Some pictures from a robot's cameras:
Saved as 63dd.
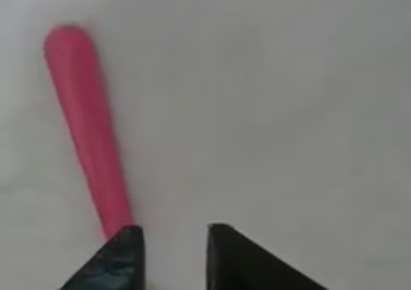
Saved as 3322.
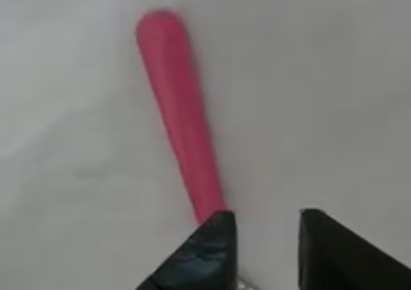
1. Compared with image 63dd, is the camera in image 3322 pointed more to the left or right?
Left
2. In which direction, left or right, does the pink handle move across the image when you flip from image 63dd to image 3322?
Right
